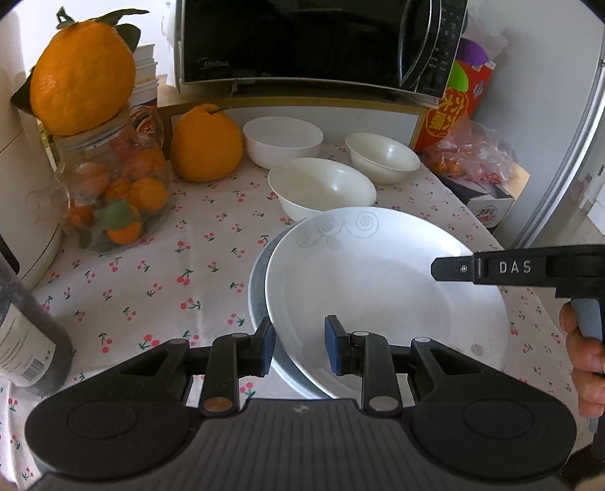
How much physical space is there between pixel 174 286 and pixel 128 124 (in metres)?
0.161

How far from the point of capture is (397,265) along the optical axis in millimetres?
209

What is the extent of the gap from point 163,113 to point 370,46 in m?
0.326

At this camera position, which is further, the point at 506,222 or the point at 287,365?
the point at 506,222

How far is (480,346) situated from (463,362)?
10.3 cm

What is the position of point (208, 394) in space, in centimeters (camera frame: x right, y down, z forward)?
(-2.4, 3.5, 6.4)

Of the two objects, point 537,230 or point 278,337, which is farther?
point 537,230

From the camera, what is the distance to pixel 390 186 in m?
0.397

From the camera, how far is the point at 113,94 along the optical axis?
15.4cm

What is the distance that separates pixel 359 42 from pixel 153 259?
39.9 cm

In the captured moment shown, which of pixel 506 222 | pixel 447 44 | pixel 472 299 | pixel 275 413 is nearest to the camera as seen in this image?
pixel 275 413

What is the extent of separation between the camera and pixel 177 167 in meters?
0.309

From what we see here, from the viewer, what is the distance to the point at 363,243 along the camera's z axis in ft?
0.707

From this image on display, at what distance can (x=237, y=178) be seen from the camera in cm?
35.3

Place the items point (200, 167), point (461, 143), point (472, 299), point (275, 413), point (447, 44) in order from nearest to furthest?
1. point (275, 413)
2. point (472, 299)
3. point (200, 167)
4. point (447, 44)
5. point (461, 143)

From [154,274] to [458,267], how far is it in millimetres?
248

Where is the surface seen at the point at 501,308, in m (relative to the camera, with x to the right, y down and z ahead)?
(0.137, 0.036, 0.155)

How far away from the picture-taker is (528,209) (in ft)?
2.061

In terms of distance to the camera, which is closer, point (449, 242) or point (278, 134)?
point (449, 242)

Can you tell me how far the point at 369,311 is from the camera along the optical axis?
18.7cm

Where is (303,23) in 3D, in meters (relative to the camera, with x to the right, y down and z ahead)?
(0.004, -0.308, 0.278)

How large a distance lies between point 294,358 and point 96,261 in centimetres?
22.9

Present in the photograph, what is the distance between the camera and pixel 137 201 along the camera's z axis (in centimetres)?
24.3
